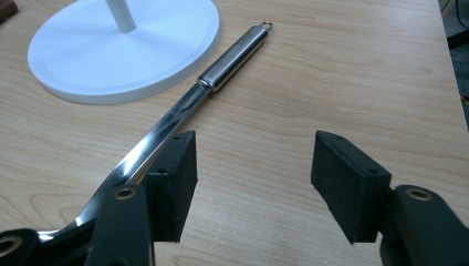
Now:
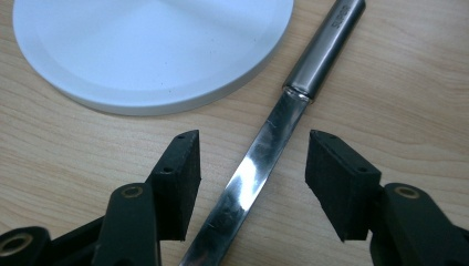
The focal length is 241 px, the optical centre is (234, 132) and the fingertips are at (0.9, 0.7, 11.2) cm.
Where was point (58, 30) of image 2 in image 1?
[57, 55]
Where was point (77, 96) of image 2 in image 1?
[62, 91]
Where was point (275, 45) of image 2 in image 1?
[199, 58]
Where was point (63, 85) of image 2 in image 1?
[52, 85]
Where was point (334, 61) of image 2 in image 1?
[239, 66]
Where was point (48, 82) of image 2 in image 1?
[43, 85]
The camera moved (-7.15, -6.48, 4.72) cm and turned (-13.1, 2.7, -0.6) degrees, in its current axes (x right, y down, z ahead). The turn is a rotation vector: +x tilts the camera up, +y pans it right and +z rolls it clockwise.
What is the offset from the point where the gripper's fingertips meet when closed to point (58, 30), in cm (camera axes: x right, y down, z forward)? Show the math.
Same point in image 1: (57, 55)
Lens distortion: small
With the camera's turn undone = (57, 55) rotated by (13.1, -2.7, 0.6) degrees = (18, -19)
Shift in y = -19 - 30 = -49 px
Pixels from centre = -19 - 132 = -151 px
Depth = (focal length · move down - pixels from centre · move ahead) / shift = (241 · (-6.48) - (-151) · 4.72) / (-49) = (-1561.68 - (-712.72)) / (-49) = -848.96 / (-49) = 17.3 cm
Right of the camera ≈ -12.8 cm
Down from the camera ≈ -7.4 cm
Offset = (right, down, depth) - fingertips = (-12.8, -7.4, 17.3) - (0.9, 0.7, 11.2) = (-13.7, -8.1, 6.1) cm
Would the fingertips close on that exact spot? no
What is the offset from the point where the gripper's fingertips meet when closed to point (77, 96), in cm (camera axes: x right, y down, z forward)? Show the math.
Same point in image 1: (62, 91)
Lens distortion: small
With the camera's turn undone = (62, 91) rotated by (13.1, -2.7, 0.6) degrees = (32, 26)
Shift in y = 26 - 96 = -70 px
Pixels from centre = 26 - 132 = -106 px
Depth = (focal length · move down - pixels from centre · move ahead) / shift = (241 · (-6.48) - (-106) · 4.72) / (-70) = (-1561.68 - (-500.32)) / (-70) = -1061.36 / (-70) = 15.2 cm
Right of the camera = (x - centre x) · depth / focal length = (77 - 234) · 15.2 / 241 = -9.9 cm
Down from the camera = (y - centre y) · depth / focal length = (96 - 132) · 15.2 / 241 = -2.3 cm
Offset = (right, down, depth) - fingertips = (-9.9, -2.3, 15.2) - (0.9, 0.7, 11.2) = (-10.8, -3.0, 4.0) cm
Would the fingertips close on that exact spot? no
